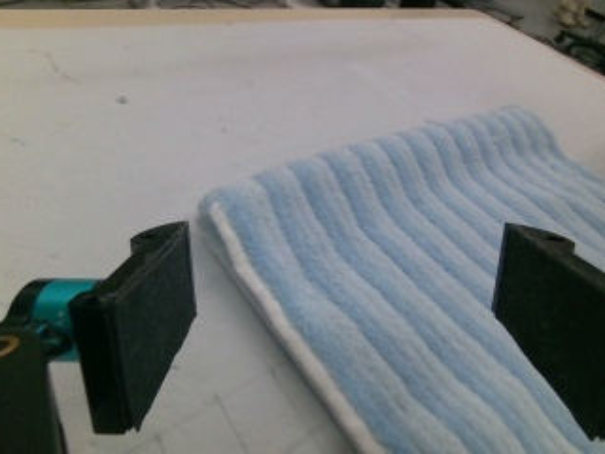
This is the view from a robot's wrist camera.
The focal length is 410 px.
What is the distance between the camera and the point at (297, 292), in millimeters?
Roughly 163 mm.

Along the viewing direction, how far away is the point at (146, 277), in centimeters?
Somewhere near 7.3 cm.

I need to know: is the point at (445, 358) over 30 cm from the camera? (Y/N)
N

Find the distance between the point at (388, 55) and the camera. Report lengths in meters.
Close to 0.367 m.

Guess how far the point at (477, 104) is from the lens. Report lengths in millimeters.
It's about 337 mm away.

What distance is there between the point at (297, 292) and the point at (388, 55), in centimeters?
I'd say 28.3 cm.

